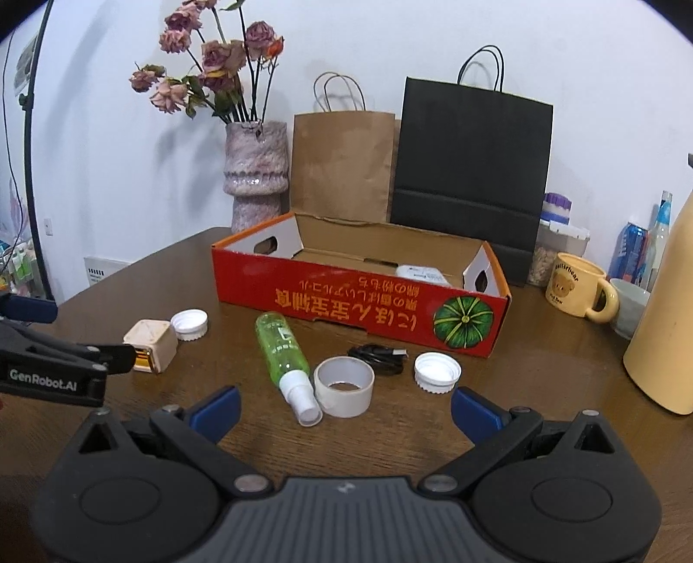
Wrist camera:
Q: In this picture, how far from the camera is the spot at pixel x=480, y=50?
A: Approx. 41.6 centimetres
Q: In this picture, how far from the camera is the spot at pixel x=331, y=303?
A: Approx. 33.9 centimetres
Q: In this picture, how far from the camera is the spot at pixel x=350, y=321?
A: Approx. 34.3 centimetres
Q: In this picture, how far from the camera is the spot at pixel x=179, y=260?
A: Approx. 51.7 centimetres
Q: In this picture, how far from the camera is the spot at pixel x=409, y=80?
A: Approx. 42.5 centimetres
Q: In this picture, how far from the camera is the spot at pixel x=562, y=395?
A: Approx. 26.4 centimetres
